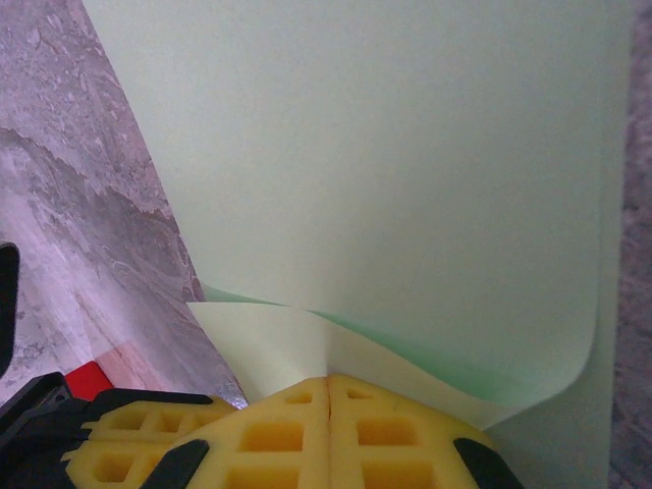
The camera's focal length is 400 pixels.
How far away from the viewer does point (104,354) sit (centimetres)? 29.1 cm
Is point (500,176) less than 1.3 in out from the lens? no
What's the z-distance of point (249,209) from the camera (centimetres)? 8.9 cm
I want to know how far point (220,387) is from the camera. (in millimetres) 149 mm
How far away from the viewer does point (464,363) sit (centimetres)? 6.5 cm
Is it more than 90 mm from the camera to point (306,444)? no
